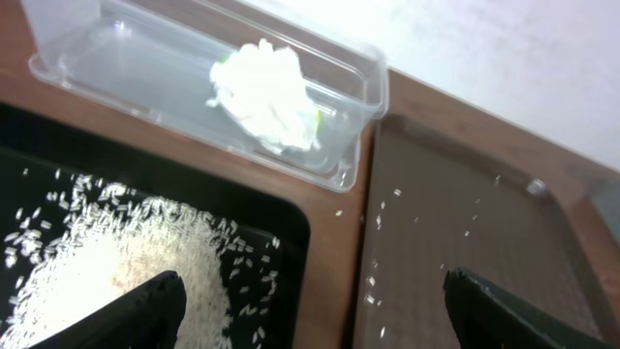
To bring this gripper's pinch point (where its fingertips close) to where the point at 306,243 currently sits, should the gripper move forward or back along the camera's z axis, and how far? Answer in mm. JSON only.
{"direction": "forward", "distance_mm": 133}

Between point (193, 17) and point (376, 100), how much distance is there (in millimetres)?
230

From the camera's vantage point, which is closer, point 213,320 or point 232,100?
point 213,320

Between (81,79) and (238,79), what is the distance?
14.5cm

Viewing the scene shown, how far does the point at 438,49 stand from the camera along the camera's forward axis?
54.4 cm

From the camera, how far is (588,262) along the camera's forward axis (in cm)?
38.8

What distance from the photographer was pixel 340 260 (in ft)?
0.901

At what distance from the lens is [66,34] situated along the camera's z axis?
282 millimetres

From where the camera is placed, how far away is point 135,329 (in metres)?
0.075

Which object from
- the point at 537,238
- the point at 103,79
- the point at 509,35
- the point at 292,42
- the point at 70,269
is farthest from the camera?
the point at 509,35

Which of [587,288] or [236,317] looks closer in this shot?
[236,317]

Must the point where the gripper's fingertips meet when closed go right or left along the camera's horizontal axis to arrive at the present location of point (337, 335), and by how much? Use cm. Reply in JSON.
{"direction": "right", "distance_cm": 2.0}

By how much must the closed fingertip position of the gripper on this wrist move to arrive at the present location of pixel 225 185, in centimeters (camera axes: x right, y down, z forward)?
(-6.5, -2.5, 14.5)

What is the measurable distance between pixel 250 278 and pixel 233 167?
0.110 meters

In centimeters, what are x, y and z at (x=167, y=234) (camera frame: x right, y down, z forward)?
(-10.8, 4.4, 23.4)

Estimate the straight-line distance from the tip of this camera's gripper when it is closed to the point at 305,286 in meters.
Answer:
0.162

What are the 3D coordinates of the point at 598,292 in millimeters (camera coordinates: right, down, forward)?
(334, 137, 364)

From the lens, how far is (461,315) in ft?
0.272

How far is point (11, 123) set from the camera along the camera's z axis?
0.219 meters

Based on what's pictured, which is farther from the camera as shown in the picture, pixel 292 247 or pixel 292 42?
pixel 292 42

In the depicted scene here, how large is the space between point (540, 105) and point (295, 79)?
0.556 metres

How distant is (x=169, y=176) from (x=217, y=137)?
79mm

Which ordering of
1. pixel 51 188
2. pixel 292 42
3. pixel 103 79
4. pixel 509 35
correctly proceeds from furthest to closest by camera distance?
pixel 509 35 → pixel 292 42 → pixel 103 79 → pixel 51 188

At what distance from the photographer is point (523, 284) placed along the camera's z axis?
336 millimetres

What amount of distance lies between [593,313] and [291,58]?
1.437ft

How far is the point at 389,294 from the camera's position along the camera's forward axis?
0.270 metres

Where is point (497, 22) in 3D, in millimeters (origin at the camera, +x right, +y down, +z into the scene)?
(298, -245, 501)
